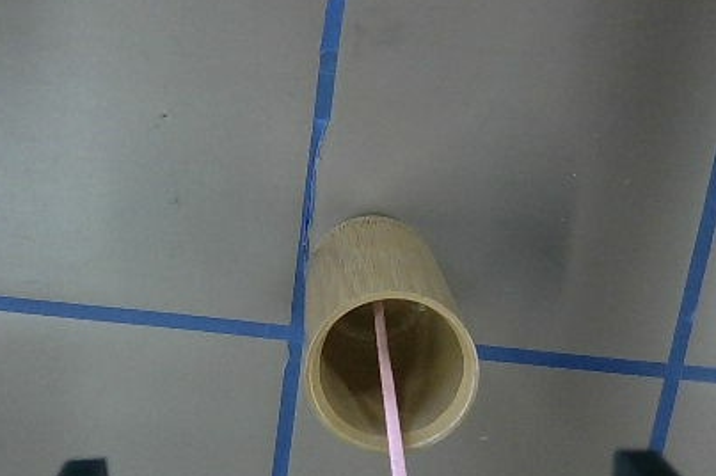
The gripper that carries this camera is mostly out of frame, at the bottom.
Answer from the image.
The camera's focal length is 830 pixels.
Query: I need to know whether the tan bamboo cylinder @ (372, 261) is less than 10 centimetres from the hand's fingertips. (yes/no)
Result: No.
